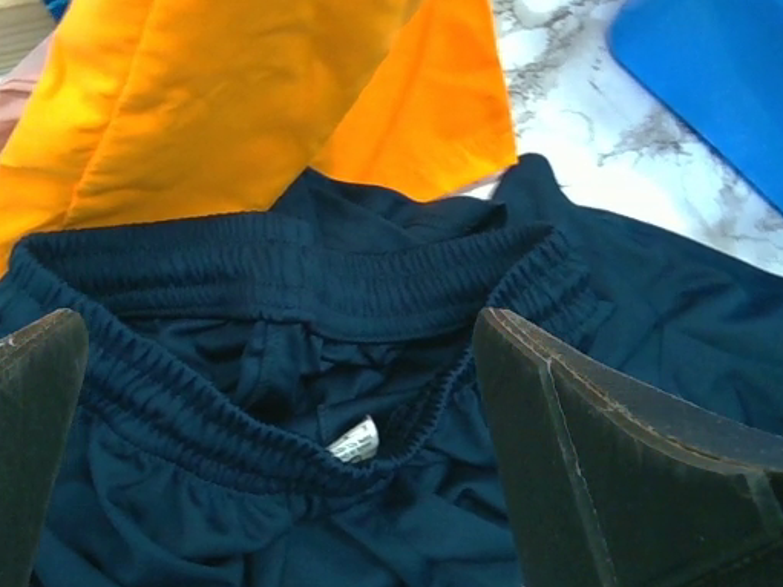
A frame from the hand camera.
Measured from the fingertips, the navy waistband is 14 centimeters away.
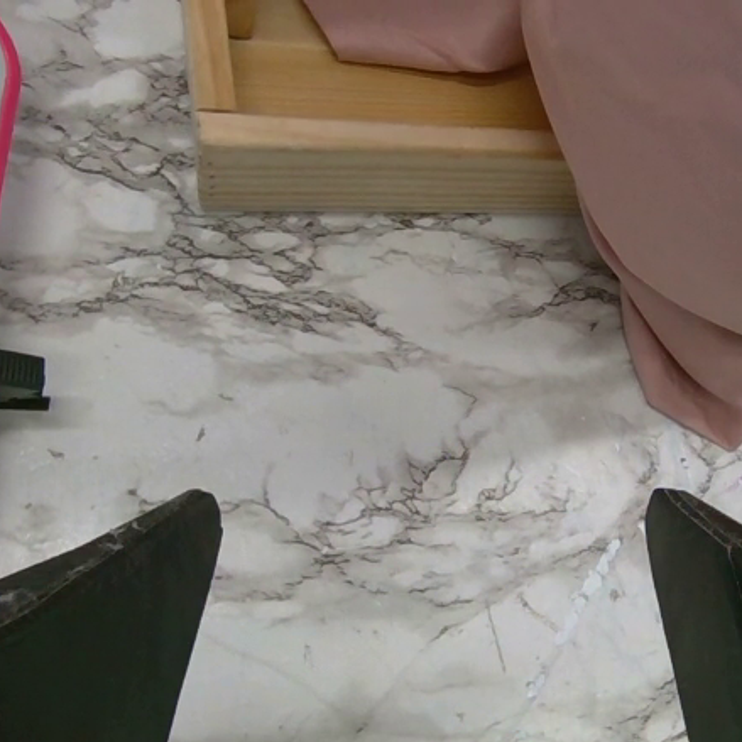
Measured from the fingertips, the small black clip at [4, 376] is 19 centimeters away.
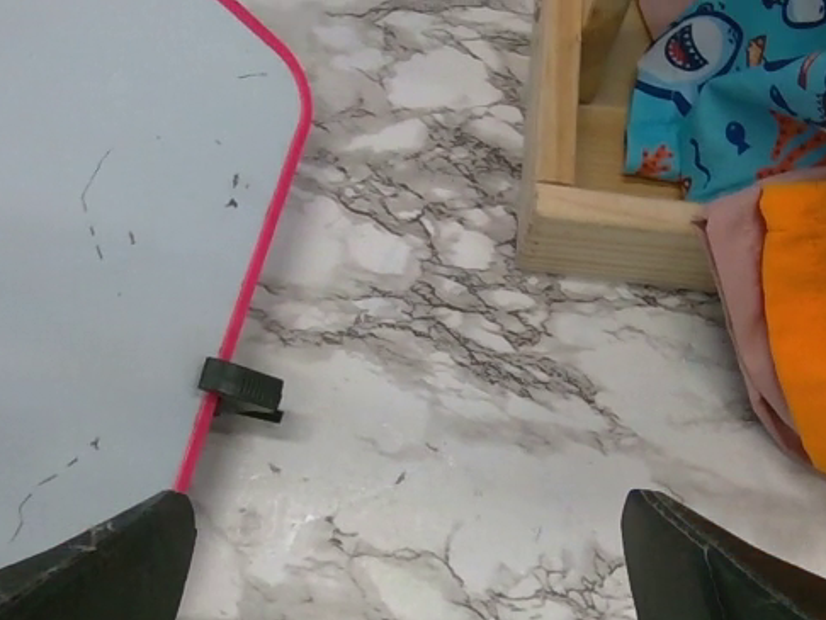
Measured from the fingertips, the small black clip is 16 centimeters away.
